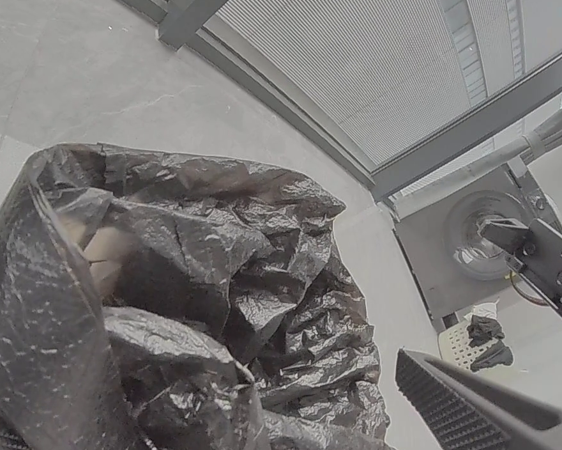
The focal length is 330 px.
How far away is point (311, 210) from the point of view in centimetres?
21.1

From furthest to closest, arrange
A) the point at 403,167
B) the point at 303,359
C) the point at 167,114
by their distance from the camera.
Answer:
1. the point at 403,167
2. the point at 167,114
3. the point at 303,359

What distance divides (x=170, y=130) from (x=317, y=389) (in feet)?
1.778

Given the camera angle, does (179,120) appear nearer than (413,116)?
Yes

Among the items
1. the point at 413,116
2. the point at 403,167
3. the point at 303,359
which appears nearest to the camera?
the point at 303,359

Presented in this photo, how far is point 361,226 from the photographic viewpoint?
1.406 meters

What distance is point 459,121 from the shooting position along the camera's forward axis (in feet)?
5.324

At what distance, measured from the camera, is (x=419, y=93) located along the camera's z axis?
1.402m

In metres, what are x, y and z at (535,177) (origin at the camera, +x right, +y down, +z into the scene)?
(1.388, -0.226, 1.567)

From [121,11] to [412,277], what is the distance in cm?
175.6

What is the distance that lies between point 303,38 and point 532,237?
1007 mm

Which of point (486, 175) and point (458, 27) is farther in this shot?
point (486, 175)

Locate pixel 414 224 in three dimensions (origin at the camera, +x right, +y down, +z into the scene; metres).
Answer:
(0.750, 0.003, 1.826)

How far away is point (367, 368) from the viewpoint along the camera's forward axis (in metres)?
0.246

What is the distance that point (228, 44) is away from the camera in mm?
974

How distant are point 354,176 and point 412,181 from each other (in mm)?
346

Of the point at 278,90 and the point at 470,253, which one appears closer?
the point at 278,90

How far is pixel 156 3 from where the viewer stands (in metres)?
0.719

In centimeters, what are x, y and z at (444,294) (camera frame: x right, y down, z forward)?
(86.4, 37.1, 167.2)

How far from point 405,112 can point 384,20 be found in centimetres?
57.6

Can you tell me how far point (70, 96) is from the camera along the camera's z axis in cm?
42.4

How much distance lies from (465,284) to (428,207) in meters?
0.458

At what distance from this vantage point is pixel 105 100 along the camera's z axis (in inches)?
19.19
